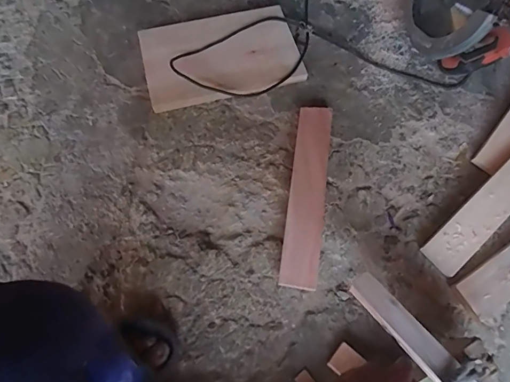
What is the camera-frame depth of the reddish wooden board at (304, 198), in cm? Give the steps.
Edge pixels: (318, 106), (296, 289)
Actual size across the view ~ 34.6 cm
Size in pixels = sqrt((318 - 296)**2 + (289 - 106)**2) = 184 px
Focal length ~ 410 px
Depth = focal length * actual size / size in pixels = 410 * 34.6 / 184 = 77.1 cm
